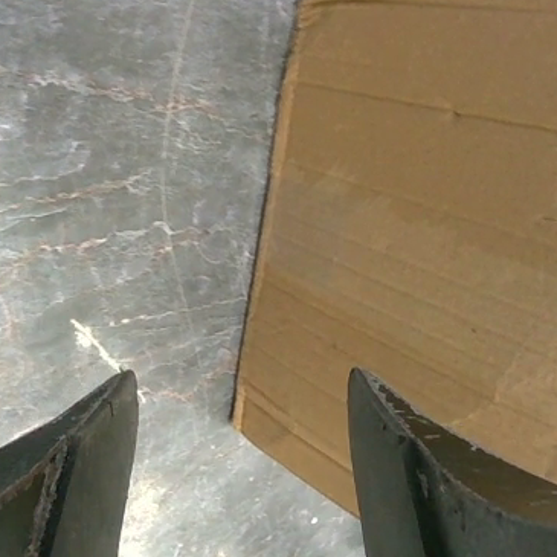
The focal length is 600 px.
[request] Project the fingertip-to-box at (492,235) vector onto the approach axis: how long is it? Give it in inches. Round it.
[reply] Approximately 3 in.
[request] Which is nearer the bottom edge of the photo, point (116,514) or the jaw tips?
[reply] Point (116,514).
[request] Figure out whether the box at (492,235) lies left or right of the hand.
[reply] Right.
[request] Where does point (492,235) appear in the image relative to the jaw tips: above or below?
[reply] Above.
